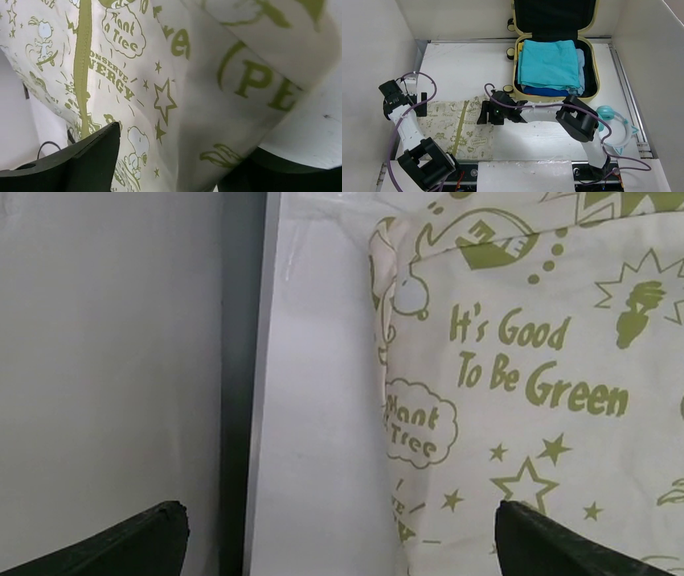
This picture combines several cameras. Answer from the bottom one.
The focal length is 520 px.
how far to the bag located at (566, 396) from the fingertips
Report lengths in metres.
about 0.114 metres
